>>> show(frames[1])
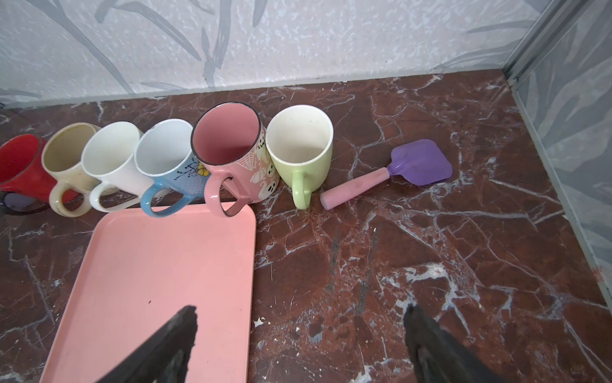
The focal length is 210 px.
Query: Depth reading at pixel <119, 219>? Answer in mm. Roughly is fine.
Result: 361
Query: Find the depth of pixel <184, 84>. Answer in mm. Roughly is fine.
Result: 488
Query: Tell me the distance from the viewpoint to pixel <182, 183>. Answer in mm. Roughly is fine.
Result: 281
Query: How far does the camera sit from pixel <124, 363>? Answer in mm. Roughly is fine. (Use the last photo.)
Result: 65
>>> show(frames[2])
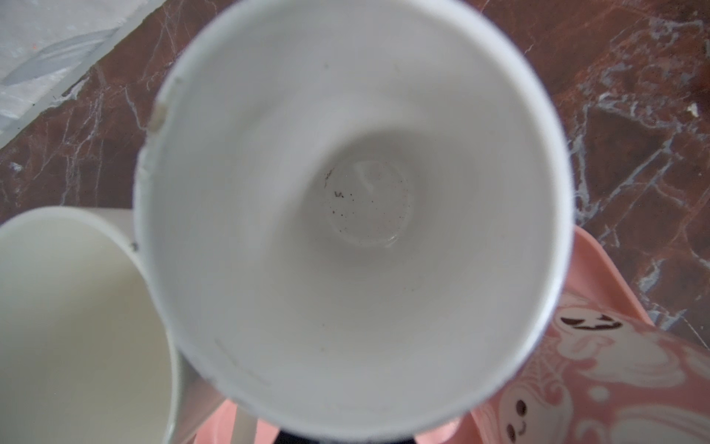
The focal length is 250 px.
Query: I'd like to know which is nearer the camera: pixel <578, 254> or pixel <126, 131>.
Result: pixel <578, 254>
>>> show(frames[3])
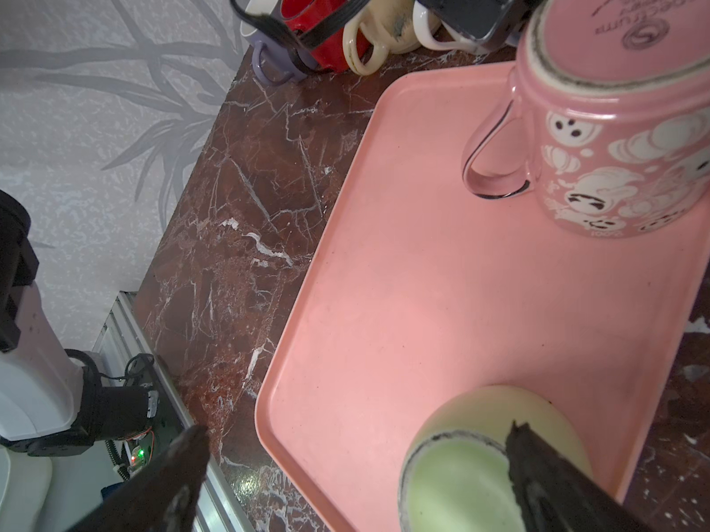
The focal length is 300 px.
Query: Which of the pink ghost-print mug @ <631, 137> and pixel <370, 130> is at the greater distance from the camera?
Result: pixel <370, 130>
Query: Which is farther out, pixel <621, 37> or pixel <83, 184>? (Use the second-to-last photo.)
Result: pixel <83, 184>
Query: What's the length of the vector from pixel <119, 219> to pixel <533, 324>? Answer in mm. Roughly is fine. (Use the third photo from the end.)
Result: 588
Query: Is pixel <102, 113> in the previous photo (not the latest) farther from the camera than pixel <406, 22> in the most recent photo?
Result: No.
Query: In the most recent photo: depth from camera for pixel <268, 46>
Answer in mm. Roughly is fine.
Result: 398
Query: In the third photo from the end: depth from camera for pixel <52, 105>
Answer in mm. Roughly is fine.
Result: 526
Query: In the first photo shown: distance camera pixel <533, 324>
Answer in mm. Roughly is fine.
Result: 245
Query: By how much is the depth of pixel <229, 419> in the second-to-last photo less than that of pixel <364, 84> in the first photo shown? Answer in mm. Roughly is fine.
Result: 239
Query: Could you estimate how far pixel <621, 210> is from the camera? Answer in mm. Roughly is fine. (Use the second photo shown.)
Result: 134
